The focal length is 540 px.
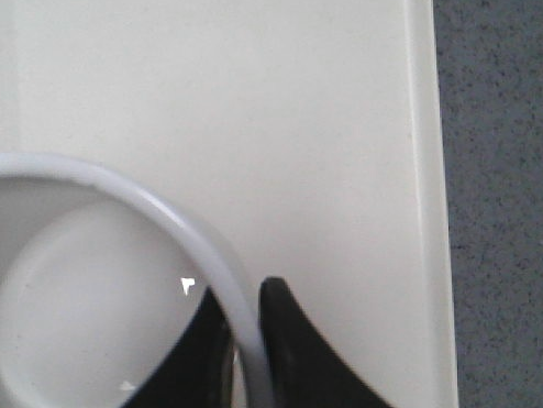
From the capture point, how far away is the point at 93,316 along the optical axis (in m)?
0.160

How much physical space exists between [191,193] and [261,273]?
5.1 cm

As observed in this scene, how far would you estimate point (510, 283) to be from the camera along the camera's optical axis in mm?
309

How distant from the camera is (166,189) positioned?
24.7 cm

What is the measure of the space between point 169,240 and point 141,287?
1.6 cm

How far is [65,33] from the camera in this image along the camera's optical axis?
9.20 inches

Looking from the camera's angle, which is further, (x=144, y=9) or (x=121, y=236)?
(x=144, y=9)

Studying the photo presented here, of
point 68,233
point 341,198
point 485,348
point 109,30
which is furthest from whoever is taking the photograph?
point 485,348

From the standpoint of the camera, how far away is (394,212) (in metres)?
0.283

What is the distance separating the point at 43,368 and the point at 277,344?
3.83 inches

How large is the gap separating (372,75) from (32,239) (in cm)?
19.2

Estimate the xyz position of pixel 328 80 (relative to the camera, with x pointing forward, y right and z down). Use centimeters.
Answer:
(27.2, 2.9, -6.2)

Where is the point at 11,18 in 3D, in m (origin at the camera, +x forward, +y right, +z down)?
(0.227, -0.113, -0.080)

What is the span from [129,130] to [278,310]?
16.5cm

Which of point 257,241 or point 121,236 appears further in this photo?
point 257,241

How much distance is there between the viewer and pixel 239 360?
8.5 centimetres

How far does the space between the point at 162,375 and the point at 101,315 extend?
0.086 metres

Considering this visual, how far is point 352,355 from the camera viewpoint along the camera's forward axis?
27.5 cm

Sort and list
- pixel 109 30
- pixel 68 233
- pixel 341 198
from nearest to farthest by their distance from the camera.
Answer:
pixel 68 233, pixel 109 30, pixel 341 198

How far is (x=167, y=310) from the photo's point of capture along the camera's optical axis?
6.45 inches

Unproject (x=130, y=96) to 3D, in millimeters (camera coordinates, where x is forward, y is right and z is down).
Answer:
(242, -64, -49)

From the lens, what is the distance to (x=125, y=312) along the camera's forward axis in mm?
161

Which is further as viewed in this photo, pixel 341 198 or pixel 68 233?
pixel 341 198
